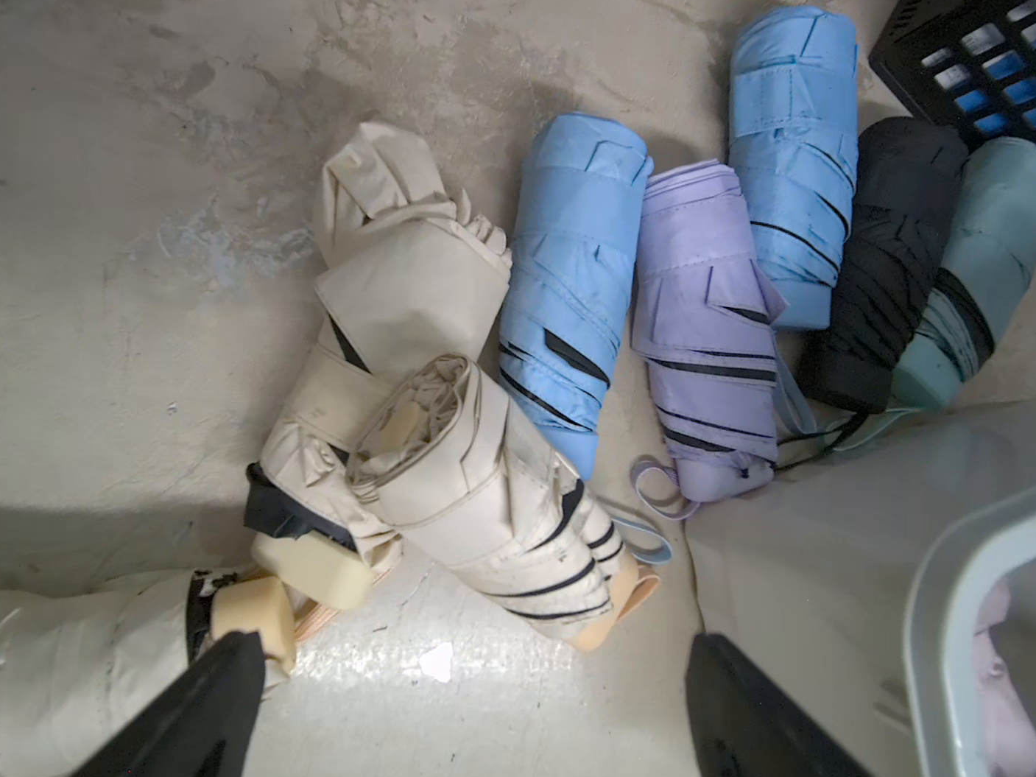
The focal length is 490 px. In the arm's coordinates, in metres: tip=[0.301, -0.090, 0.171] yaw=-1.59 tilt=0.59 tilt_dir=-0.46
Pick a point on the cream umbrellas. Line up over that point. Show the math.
Cream umbrellas: at (468, 484)
Where the gripper would land: (420, 551)
Error right in the image ≈ 0.014 m
Error up in the image ≈ 0.022 m
Image right, in the arm's axes = (cos(yaw), sin(yaw)) = (cos(-1.59), sin(-1.59)) = (-0.019, -1.000)
Image up, in the arm's axes = (-sin(yaw), cos(yaw)) = (1.000, -0.019)
Move = error right × image right + error up × image up = 0.014 × (-0.019, -1.000) + 0.022 × (1.000, -0.019) = (0.022, -0.014) m
New position = tip + move = (0.301, -0.090) + (0.022, -0.014) = (0.323, -0.104) m
Length of the move = √(0.022² + (-0.014)²) = 0.026 m
Already lined up (within 0.02 m)? 0.026 ≥ 0.02, so no
